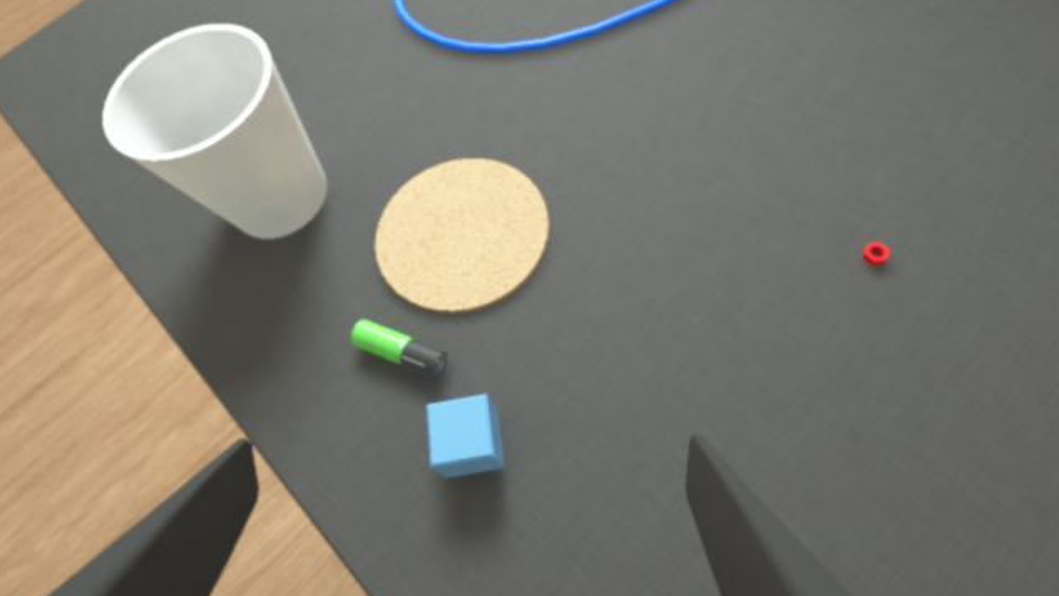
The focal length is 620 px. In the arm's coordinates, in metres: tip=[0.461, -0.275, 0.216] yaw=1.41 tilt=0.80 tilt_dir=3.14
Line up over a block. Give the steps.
Block: pixel (464, 436)
Going straight down, the gripper lands at: (549, 531)
Error right in the picture ≈ -0.032 m
Error up in the picture ≈ 0.037 m
Picture right, in the arm's axes = (cos(yaw), sin(yaw)) = (cos(1.41), sin(1.41)) = (0.160, 0.987)
Picture up, in the arm's axes = (-sin(yaw), cos(yaw)) = (-0.987, 0.160)
Move = error right * picture right + error up * picture up = -0.032 * (0.160, 0.987) + 0.037 * (-0.987, 0.160) = (-0.042, -0.026) m
New position = tip + move = (0.461, -0.275) + (-0.042, -0.026) = (0.419, -0.301) m
Length of the move = sqrt((-0.042)^2 + (-0.026)^2) = 0.049 m
Already lined up (within 0.02 m)? 0.049 >= 0.02, so no
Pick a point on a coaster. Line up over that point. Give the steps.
Coaster: pixel (462, 235)
Going straight down, the gripper lands at: (549, 531)
Error right in the picture ≈ -0.044 m
Error up in the picture ≈ 0.156 m
Picture right, in the arm's axes = (cos(yaw), sin(yaw)) = (cos(1.41), sin(1.41)) = (0.160, 0.987)
Picture up, in the arm's axes = (-sin(yaw), cos(yaw)) = (-0.987, 0.160)
Move = error right * picture right + error up * picture up = -0.044 * (0.160, 0.987) + 0.156 * (-0.987, 0.160) = (-0.161, -0.018) m
New position = tip + move = (0.461, -0.275) + (-0.161, -0.018) = (0.300, -0.293) m
Length of the move = sqrt((-0.161)^2 + (-0.018)^2) = 0.162 m
Already lined up (within 0.02 m)? 0.162 >= 0.02, so no
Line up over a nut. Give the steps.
Nut: pixel (879, 250)
Going straight down, the gripper lands at: (549, 531)
Error right in the picture ≈ 0.167 m
Error up in the picture ≈ 0.126 m
Picture right, in the arm's axes = (cos(yaw), sin(yaw)) = (cos(1.41), sin(1.41)) = (0.160, 0.987)
Picture up, in the arm's axes = (-sin(yaw), cos(yaw)) = (-0.987, 0.160)
Move = error right * picture right + error up * picture up = 0.167 * (0.160, 0.987) + 0.126 * (-0.987, 0.160) = (-0.098, 0.185) m
New position = tip + move = (0.461, -0.275) + (-0.098, 0.185) = (0.363, -0.090) m
Length of the move = sqrt((-0.098)^2 + 0.185^2) = 0.209 m
Already lined up (within 0.02 m)? 0.209 >= 0.02, so no
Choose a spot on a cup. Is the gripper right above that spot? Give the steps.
Cup: pixel (201, 102)
Going straight down, the gripper lands at: (549, 531)
Error right in the picture ≈ -0.184 m
Error up in the picture ≈ 0.225 m
Picture right, in the arm's axes = (cos(yaw), sin(yaw)) = (cos(1.41), sin(1.41)) = (0.160, 0.987)
Picture up, in the arm's axes = (-sin(yaw), cos(yaw)) = (-0.987, 0.160)
Move = error right * picture right + error up * picture up = -0.184 * (0.160, 0.987) + 0.225 * (-0.987, 0.160) = (-0.252, -0.146) m
New position = tip + move = (0.461, -0.275) + (-0.252, -0.146) = (0.209, -0.421) m
Length of the move = sqrt((-0.252)^2 + (-0.146)^2) = 0.291 m
Lined up (within 0.02 m)? 0.291 >= 0.02, so no
